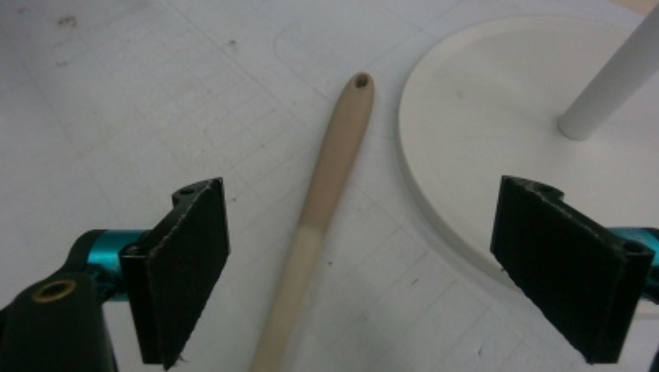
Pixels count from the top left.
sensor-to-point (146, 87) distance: 259mm
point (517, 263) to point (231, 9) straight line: 299mm
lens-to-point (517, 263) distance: 95mm
